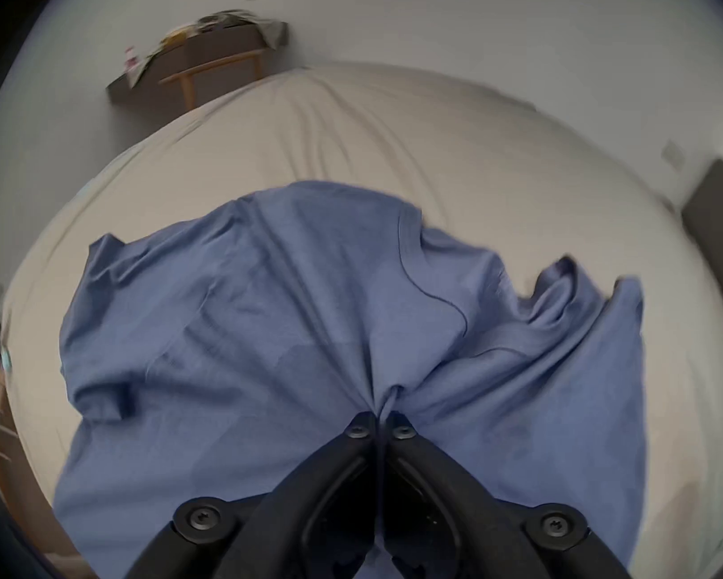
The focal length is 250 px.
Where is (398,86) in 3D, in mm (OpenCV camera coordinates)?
(98, -642, 632)

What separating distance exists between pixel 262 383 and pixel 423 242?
0.482 feet

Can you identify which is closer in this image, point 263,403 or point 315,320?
point 263,403

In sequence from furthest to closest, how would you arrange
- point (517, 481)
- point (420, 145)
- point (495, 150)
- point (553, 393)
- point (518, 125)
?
point (518, 125)
point (495, 150)
point (420, 145)
point (553, 393)
point (517, 481)

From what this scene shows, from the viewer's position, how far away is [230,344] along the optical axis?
143 millimetres

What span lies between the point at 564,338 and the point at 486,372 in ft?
0.266

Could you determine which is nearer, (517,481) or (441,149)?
(517,481)

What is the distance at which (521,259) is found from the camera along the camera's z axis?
8.30 inches

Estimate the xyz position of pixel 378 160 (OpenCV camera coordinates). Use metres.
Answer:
(0.018, -0.155, 0.281)

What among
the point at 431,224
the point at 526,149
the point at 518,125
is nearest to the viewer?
the point at 431,224

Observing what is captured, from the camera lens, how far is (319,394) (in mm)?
131

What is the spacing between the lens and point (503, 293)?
0.167 metres

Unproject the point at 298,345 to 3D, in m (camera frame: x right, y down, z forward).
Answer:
(-0.038, 0.033, 0.147)

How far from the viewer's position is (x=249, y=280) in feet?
0.540

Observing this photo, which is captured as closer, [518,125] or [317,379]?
[317,379]

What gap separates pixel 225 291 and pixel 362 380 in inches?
4.28

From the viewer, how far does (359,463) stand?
0.231 feet

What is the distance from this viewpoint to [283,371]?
0.452 ft

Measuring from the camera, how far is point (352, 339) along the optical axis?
0.470 feet

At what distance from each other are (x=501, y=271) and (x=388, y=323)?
0.336ft

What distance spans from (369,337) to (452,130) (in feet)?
1.483

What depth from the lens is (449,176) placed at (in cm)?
28.1

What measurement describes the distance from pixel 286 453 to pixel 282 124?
16.34 inches
